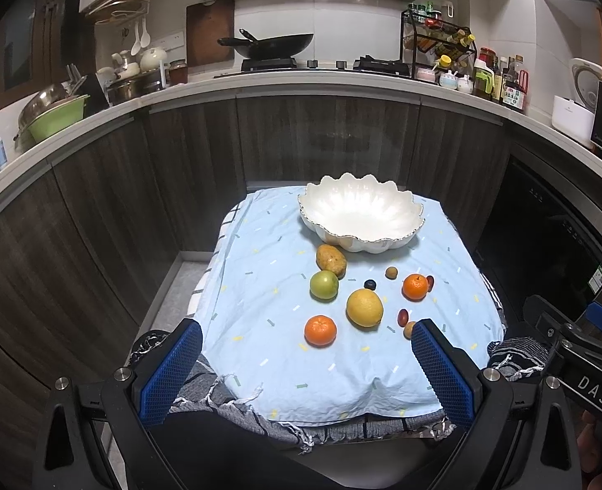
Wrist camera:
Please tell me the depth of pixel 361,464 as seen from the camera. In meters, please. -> 0.269
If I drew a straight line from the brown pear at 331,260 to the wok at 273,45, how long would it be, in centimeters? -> 81.4
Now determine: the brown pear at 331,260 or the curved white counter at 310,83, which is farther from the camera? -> curved white counter
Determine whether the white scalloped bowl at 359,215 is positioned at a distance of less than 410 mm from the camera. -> no
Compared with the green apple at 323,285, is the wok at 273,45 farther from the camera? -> yes
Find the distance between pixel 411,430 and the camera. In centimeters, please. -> 27.5
